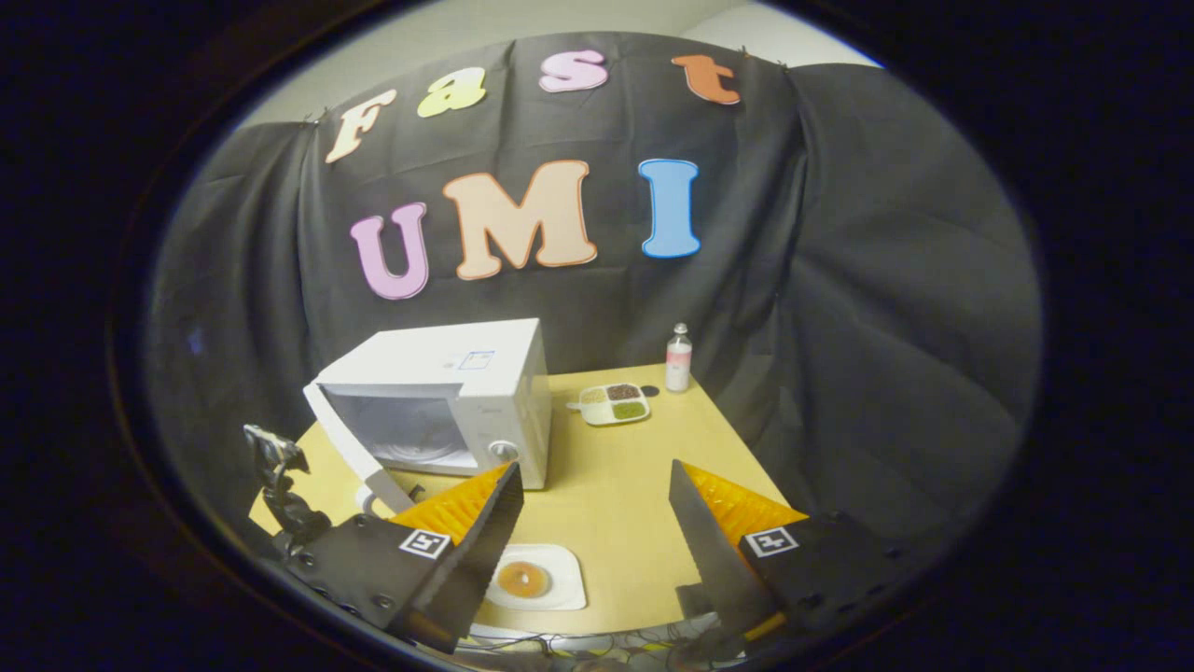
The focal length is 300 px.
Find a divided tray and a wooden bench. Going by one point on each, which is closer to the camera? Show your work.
Divided tray: pixel (613, 404), depth ~ 70.1 cm
Wooden bench: pixel (616, 485), depth ~ 47.6 cm
Depths: 47.6 < 70.1
Answer: wooden bench
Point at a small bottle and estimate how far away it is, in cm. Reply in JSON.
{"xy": [678, 358], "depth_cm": 69.4}
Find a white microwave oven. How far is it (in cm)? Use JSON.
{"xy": [466, 392], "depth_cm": 37.0}
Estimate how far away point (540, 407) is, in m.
0.54
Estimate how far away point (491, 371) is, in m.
0.42
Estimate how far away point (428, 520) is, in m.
0.08
